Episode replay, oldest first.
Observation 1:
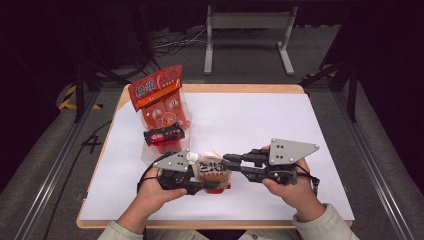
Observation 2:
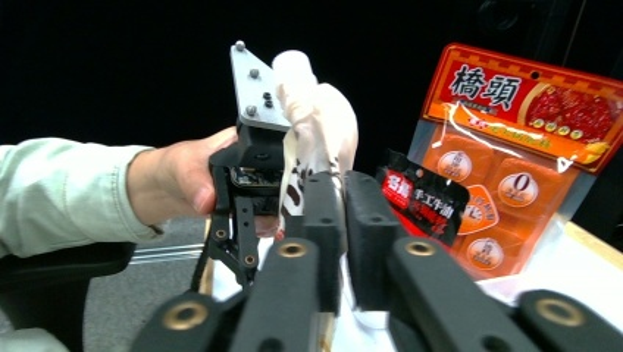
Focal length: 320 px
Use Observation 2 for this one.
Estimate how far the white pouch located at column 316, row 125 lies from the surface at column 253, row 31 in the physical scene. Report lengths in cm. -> 103.8
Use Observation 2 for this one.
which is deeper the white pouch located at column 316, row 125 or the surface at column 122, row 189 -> surface at column 122, row 189
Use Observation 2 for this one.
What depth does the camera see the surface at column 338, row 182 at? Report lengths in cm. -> 11.1
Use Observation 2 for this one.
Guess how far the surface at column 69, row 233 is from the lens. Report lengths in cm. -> 32.1
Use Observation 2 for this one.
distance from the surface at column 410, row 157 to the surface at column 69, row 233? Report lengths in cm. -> 38.0
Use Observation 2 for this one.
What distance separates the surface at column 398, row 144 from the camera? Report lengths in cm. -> 138.3
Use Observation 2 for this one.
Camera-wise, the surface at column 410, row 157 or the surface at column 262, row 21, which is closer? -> surface at column 410, row 157
